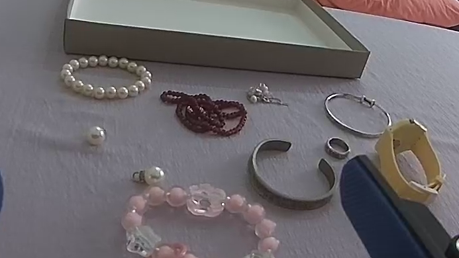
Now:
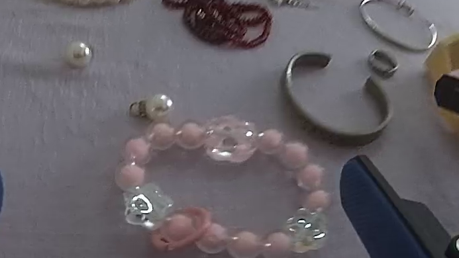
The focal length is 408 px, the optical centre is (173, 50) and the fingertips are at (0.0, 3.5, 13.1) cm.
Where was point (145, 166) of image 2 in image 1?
[142, 214]
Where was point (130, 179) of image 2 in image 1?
[131, 222]
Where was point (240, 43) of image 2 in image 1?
[219, 132]
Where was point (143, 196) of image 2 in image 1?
[140, 233]
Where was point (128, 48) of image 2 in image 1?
[133, 134]
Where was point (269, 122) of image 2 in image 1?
[237, 190]
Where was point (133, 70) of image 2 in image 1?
[136, 150]
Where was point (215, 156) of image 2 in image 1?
[194, 212]
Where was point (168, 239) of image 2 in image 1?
out of view
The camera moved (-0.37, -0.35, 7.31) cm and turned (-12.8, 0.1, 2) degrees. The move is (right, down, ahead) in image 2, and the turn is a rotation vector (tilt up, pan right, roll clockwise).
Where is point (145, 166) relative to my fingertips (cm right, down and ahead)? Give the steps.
Match in image 1: (142, 214)
Lens distortion: too large to triangulate
Estimated depth ≈ 16.9 cm
Right of the camera ≈ -1.2 cm
Down from the camera ≈ 5.0 cm
Offset = (right, down, depth) − fingertips = (-1.2, 5.0, 16.9) − (0.0, 3.5, 13.1) = (-1.2, 1.5, 3.8) cm
Would closing now pinch that exact spot? no
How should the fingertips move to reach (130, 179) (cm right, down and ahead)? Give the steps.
Match in image 1: (131, 222)
Lens distortion: too large to triangulate
Estimated depth ≈ 15.2 cm
Right of the camera ≈ -1.7 cm
Down from the camera ≈ 5.0 cm
Offset = (right, down, depth) − fingertips = (-1.7, 5.0, 15.2) − (0.0, 3.5, 13.1) = (-1.7, 1.5, 2.1) cm
Would closing now pinch that exact spot? no
